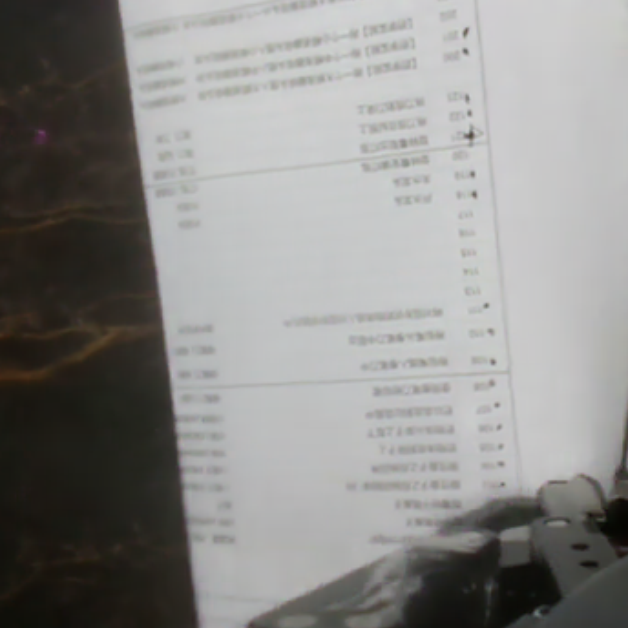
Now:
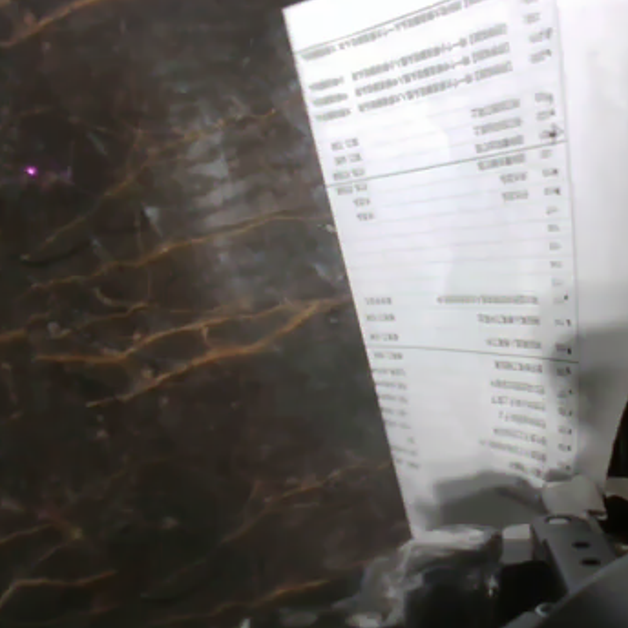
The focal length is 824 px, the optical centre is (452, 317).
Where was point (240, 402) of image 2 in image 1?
[15, 439]
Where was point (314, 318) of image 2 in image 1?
[113, 348]
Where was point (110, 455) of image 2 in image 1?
out of view
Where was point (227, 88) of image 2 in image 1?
[37, 48]
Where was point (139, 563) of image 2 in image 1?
out of view
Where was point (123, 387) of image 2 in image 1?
out of view
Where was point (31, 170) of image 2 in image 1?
out of view
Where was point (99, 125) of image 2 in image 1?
out of view
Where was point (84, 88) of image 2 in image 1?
out of view
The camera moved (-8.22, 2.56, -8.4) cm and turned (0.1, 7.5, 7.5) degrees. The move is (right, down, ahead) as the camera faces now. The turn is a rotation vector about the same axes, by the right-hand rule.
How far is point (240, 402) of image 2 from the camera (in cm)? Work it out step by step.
Same point in image 1: (15, 439)
Lens distortion: small
Without the rotation = (15, 439) rotated by (-0.1, -7.5, -7.5) degrees = (-112, 519)
Shift in x = -112 - 240 = -352 px
Pixels from centre = -112 - 452 = -564 px
Depth = (focal length * move right - pixels from centre * move ahead) / shift = (824 * (-8.22) - (-564) * (-8.4)) / (-352) = (-6773.28 - 4737.6) / (-352) = -11510.88 / (-352) = 32.7 cm
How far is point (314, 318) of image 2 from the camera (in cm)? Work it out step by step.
Same point in image 1: (113, 348)
Lens distortion: small
Without the rotation = (113, 348) rotated by (-0.1, -7.5, -7.5) degrees = (-13, 406)
Shift in x = -13 - 314 = -327 px
Pixels from centre = -13 - 452 = -465 px
Depth = (focal length * move right - pixels from centre * move ahead) / shift = (824 * (-8.22) - (-465) * (-8.4)) / (-327) = (-6773.28 - 3906) / (-327) = -10679.28 / (-327) = 32.7 cm
